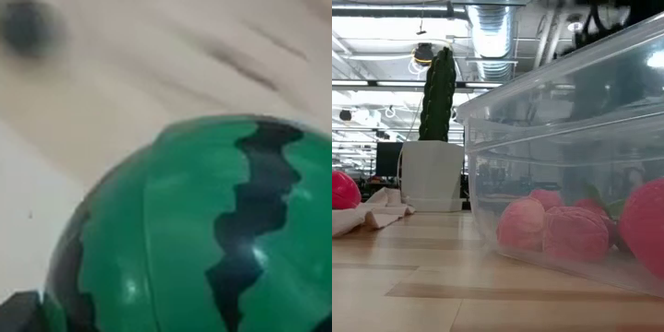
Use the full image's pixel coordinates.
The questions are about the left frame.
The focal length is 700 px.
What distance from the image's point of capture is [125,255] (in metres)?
0.09

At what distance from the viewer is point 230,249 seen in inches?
3.40

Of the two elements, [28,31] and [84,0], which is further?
[84,0]

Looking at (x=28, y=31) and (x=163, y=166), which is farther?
(x=28, y=31)

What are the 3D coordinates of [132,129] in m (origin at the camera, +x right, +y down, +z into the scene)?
(-0.014, -0.014, 0.280)

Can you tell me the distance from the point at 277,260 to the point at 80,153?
0.20m

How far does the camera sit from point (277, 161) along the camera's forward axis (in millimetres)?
96

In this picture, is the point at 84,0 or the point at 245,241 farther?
the point at 84,0

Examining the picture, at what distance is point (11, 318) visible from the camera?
94mm

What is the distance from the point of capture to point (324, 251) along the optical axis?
0.287 feet

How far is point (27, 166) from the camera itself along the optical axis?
270 millimetres

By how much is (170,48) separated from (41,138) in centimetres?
6.8

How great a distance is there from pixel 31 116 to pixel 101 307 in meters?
0.20

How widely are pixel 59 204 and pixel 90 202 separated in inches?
6.53

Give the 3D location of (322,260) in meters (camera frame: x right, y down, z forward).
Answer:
(0.020, 0.012, 0.087)

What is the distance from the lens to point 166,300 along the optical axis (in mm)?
86

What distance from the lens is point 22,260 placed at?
0.25 metres
